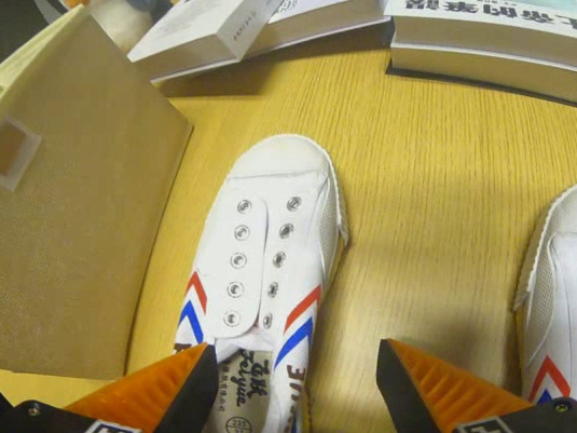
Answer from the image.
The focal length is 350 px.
distance from camera to the beige fabric storage box near (51,240), in centimeters? Answer: 18.5 cm.
Let me know whether the table near (440,173) is farther from the camera than 13 cm. Return a boolean. Answer: True
Under 4 cm from the camera, point (494,423)? Return a boolean. Answer: False
